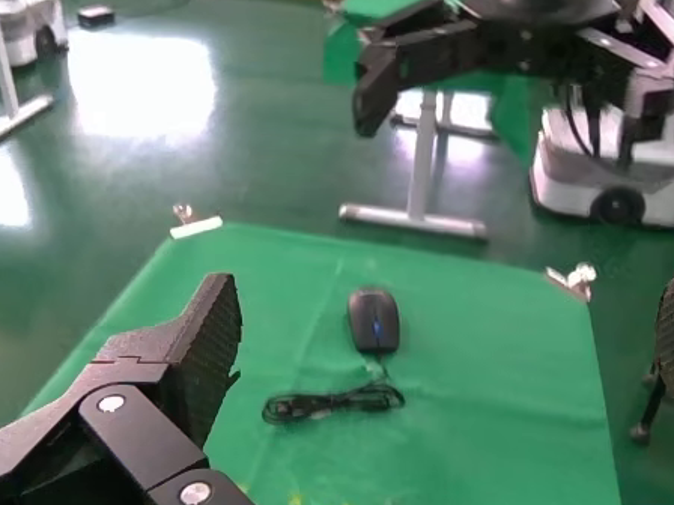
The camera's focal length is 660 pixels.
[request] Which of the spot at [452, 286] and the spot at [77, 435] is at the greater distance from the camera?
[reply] Looks like the spot at [452, 286].
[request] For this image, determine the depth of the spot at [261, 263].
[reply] Roughly 660 mm from the viewpoint.
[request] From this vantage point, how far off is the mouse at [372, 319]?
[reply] Close to 572 mm.
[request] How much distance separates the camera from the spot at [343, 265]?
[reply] The depth is 651 mm.
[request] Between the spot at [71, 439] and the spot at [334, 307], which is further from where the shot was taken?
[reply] The spot at [334, 307] lies farther out.
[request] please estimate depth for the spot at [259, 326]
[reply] Depth: 596 mm.
